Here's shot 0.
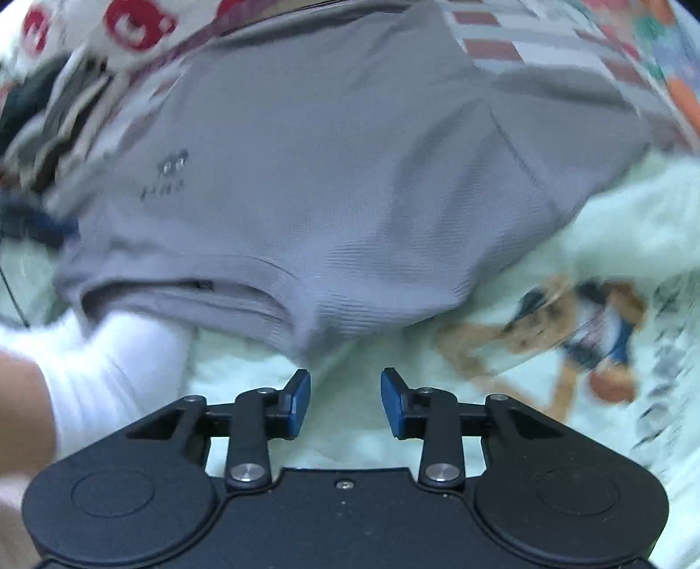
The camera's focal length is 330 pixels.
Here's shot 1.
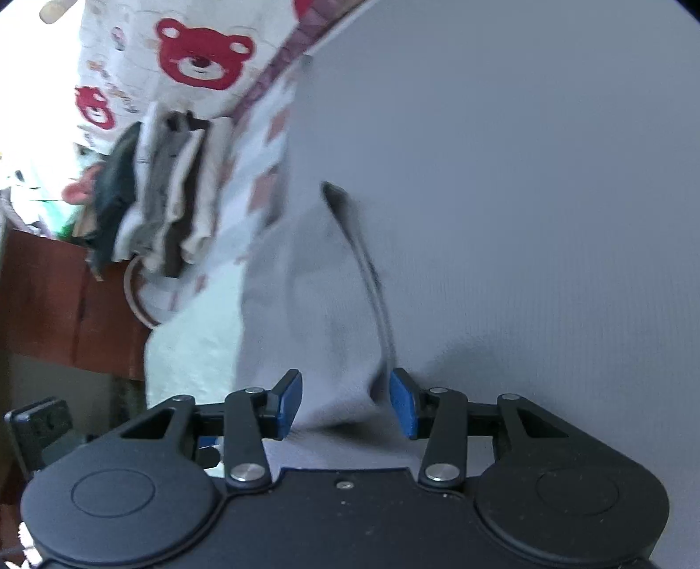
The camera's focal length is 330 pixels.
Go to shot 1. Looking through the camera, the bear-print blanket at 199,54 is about 51.7 cm away.
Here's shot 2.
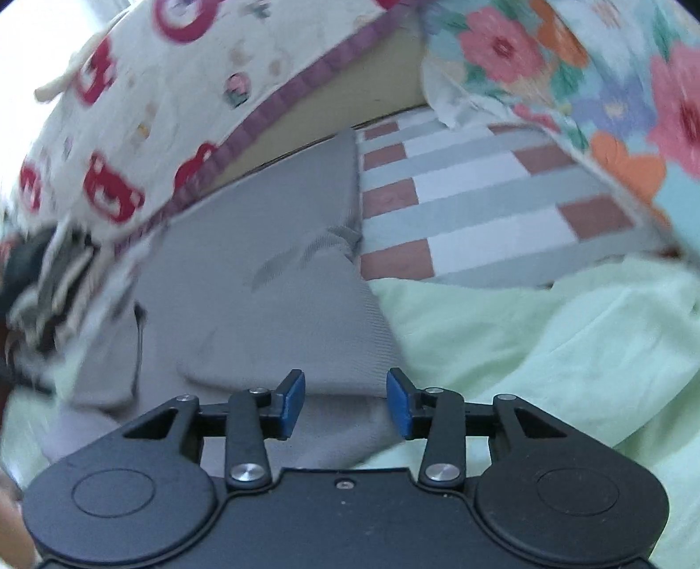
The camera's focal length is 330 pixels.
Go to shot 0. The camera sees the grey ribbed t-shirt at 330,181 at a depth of 22.2 cm.
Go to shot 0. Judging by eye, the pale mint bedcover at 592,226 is 15.2 cm from the camera.
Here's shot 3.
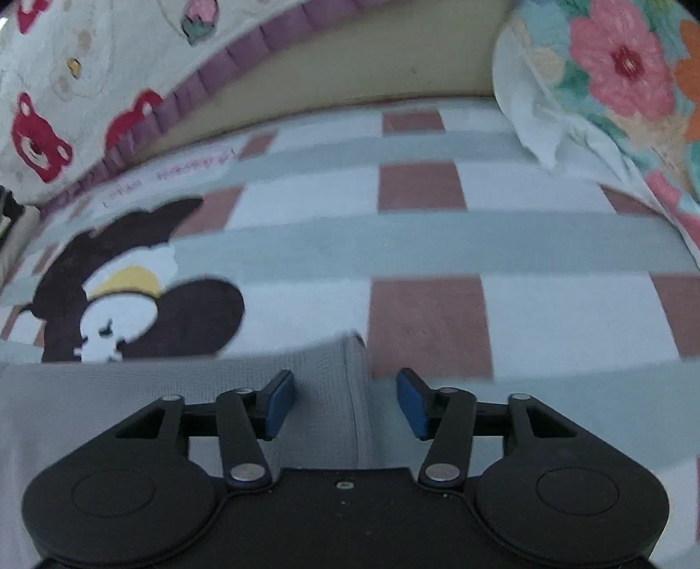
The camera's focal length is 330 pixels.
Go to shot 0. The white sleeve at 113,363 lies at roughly 18.1 cm from the camera.
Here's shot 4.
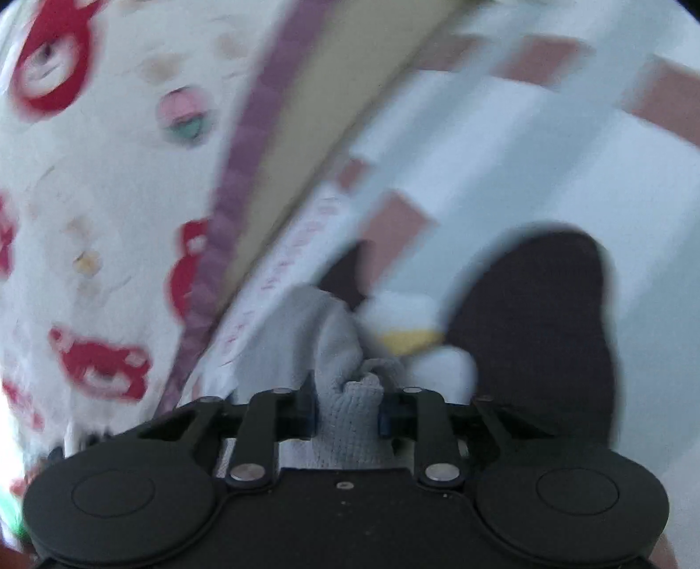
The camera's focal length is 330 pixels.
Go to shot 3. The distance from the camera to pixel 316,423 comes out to 13.1 cm.
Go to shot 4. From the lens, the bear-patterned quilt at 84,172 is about 32.2 cm away.
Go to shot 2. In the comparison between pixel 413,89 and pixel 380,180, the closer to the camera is pixel 380,180.
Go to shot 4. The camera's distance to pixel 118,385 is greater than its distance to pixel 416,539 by 50.1 cm.
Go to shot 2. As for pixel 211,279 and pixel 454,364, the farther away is pixel 211,279.
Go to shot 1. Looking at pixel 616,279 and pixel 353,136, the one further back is pixel 353,136.
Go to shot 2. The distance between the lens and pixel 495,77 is 47.4 cm.
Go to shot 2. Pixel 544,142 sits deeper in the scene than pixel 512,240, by 8.5 cm.
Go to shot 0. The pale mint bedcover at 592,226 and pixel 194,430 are 21.0 cm apart.
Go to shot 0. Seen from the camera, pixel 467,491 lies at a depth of 5.0 cm.
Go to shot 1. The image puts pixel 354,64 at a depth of 31.7 cm.
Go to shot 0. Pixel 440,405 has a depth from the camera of 8.5 cm.
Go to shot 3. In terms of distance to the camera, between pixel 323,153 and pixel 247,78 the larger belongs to pixel 247,78.
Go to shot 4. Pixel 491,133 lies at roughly 20.3 cm from the camera.
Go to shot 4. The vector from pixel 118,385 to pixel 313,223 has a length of 56.4 cm.
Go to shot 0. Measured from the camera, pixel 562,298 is 16.4 cm away.
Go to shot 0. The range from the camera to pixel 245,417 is 7.5 cm.
